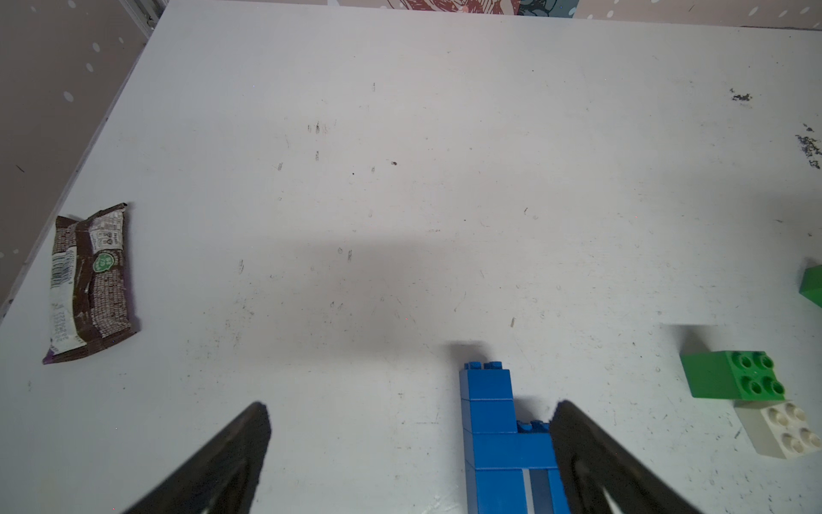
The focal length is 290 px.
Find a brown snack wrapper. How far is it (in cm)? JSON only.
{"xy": [87, 293], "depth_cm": 23.4}
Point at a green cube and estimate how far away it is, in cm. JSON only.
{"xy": [729, 375], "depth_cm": 21.3}
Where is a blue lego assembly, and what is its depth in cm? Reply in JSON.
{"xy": [509, 445], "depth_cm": 19.3}
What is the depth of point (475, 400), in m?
0.203
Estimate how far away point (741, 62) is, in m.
0.402
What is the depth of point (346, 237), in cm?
28.0
